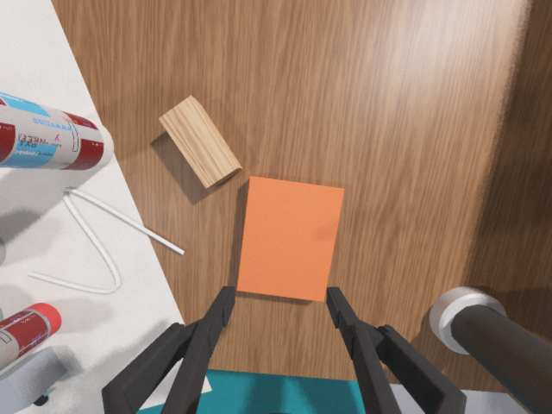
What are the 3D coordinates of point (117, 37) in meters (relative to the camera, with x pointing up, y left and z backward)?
(0.203, 0.190, -0.246)

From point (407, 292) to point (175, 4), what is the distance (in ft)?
1.547

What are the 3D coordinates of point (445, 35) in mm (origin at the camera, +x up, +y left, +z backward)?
(202, -200, -243)

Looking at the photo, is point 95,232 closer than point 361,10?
No

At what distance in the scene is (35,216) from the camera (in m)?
0.278

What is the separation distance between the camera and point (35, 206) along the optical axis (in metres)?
0.276

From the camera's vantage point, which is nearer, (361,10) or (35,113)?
(35,113)

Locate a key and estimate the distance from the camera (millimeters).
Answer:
(43, 398), 316 millimeters

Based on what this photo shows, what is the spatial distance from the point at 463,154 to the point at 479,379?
0.335 meters

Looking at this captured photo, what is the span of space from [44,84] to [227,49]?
23.1 centimetres

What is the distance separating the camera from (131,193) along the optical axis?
0.273m

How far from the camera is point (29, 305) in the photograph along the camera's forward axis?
297 mm

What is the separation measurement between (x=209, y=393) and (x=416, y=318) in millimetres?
633

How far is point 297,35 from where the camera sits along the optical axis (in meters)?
0.244

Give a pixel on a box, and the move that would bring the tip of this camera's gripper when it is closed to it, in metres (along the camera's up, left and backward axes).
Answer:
[288, 238], offset (0.028, -0.012, -0.100)

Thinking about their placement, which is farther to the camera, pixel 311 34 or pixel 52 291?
pixel 52 291

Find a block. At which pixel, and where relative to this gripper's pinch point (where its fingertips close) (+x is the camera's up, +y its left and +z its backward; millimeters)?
[200,142], offset (140, 89, -76)

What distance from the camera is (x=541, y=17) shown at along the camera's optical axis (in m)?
0.239

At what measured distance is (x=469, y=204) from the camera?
271 mm

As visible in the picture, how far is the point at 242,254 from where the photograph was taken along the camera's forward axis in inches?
10.27
